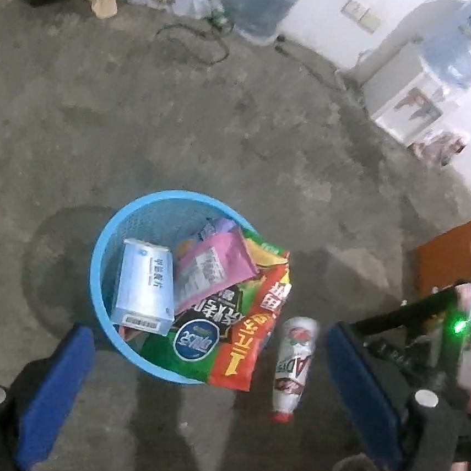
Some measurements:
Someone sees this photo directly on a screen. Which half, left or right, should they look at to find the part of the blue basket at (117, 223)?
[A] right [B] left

B

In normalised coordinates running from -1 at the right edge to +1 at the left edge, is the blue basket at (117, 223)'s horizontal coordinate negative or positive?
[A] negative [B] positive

B

